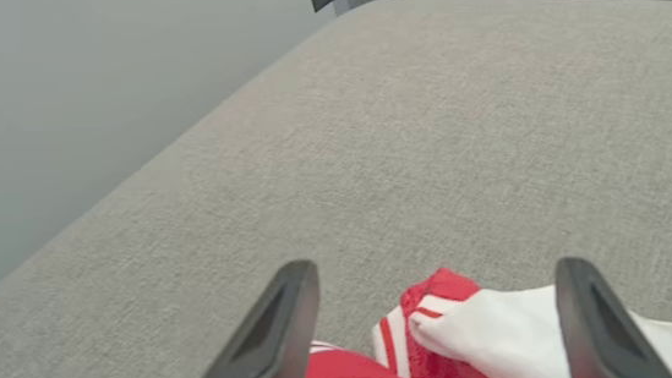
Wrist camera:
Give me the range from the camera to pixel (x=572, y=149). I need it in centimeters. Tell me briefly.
The range from the camera to pixel (x=572, y=149) is 31 cm.
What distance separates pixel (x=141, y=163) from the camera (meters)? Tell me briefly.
The z-distance from the camera to pixel (x=141, y=163) is 0.65 m.
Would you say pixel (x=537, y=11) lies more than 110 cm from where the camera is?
Nope.
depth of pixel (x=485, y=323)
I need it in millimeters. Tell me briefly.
Seen from the camera, pixel (x=485, y=323) lies at a depth of 173 mm.
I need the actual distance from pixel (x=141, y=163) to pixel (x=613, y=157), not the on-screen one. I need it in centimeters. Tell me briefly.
Measured in 3D, the distance from pixel (x=141, y=163) to pixel (x=613, y=157) is 49 cm.
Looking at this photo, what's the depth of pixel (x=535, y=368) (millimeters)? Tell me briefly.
Pixel (x=535, y=368) lies at roughly 159 mm from the camera.
